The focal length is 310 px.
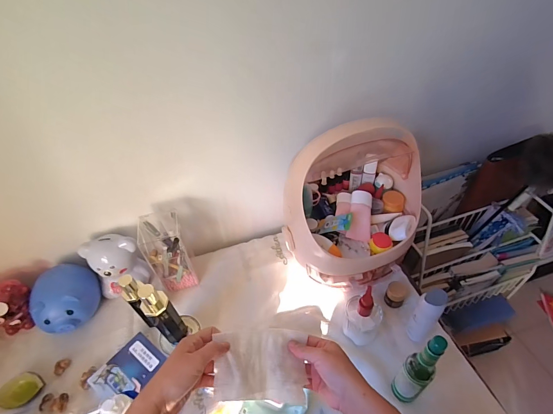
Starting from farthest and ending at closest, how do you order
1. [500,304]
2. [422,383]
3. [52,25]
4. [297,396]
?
[500,304] → [52,25] → [422,383] → [297,396]

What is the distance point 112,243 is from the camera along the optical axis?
72.9 centimetres

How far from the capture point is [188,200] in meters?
0.813

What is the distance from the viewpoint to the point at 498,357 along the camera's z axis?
1.394 metres

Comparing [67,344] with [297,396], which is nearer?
[297,396]

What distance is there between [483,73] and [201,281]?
1.002 metres

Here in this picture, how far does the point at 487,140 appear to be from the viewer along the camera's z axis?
96.2cm

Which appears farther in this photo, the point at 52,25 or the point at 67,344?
the point at 52,25

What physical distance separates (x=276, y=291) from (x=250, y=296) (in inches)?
2.68

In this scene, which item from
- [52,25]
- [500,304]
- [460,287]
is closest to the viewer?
[52,25]

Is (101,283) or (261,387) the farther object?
(101,283)

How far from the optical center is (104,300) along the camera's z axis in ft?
2.597

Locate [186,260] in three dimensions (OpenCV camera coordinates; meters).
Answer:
(-0.220, 0.132, 0.768)

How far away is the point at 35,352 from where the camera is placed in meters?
0.721

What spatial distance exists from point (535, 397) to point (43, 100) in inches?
84.69

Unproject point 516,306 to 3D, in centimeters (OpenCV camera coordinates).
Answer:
(111.1, 45.9, 145.3)

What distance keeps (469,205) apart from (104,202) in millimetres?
1382

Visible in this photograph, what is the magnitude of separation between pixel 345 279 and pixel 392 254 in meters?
0.119

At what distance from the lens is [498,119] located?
932 mm

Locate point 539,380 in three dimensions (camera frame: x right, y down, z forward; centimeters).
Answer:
(110.1, 72.6, 131.3)

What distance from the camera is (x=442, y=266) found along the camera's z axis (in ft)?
3.451

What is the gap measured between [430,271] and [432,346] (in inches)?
25.29

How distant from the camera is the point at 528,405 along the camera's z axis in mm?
1305
